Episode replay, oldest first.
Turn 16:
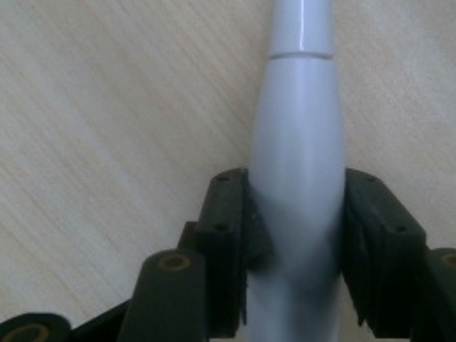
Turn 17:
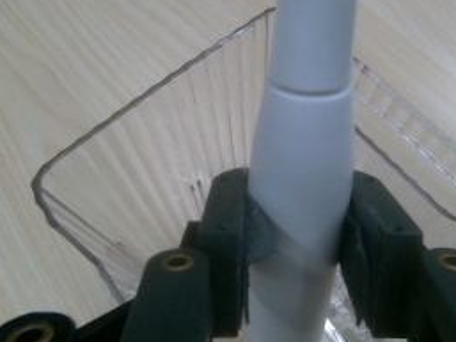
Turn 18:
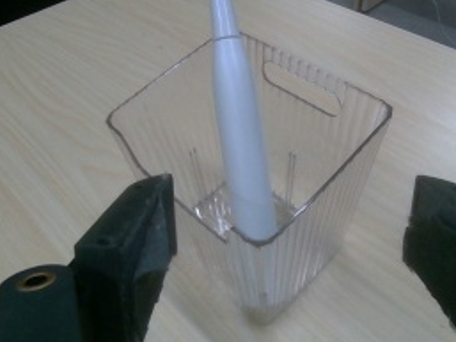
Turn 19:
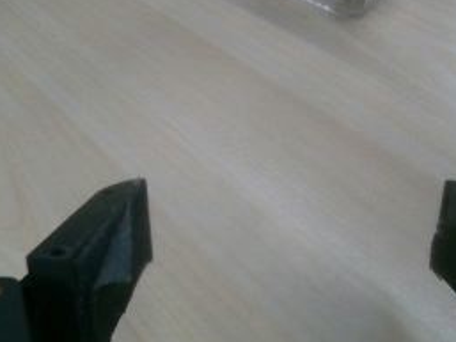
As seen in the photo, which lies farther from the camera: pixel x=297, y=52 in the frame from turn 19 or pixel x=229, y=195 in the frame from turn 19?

pixel x=297, y=52 in the frame from turn 19

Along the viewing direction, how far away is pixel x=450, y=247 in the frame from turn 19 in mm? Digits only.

86

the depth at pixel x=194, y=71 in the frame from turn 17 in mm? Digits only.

115

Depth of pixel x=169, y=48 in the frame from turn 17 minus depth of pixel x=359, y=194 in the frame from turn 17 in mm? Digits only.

179

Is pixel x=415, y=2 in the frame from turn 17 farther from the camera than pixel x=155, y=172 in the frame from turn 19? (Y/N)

Y

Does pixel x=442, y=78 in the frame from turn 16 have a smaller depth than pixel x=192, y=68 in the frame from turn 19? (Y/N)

Y

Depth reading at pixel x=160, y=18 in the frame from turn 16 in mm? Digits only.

109

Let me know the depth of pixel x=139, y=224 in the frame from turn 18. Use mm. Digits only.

76

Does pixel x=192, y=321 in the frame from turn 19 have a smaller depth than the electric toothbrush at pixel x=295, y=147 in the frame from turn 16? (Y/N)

N

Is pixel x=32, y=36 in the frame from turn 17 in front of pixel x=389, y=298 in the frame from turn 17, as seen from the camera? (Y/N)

N

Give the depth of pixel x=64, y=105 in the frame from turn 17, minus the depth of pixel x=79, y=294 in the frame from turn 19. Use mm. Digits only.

181

